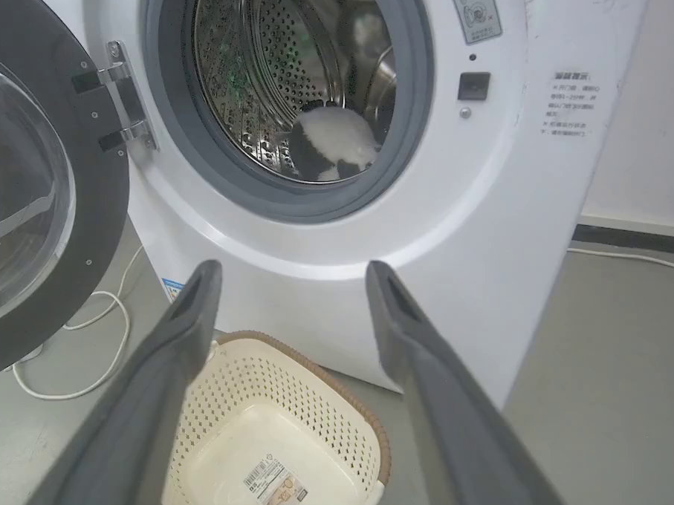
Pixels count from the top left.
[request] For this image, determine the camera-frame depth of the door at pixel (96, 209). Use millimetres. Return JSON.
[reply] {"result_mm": 434}
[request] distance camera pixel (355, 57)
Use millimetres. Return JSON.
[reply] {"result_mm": 696}
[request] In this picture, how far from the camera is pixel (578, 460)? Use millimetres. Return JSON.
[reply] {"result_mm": 542}
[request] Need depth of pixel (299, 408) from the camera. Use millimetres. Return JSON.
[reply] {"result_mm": 565}
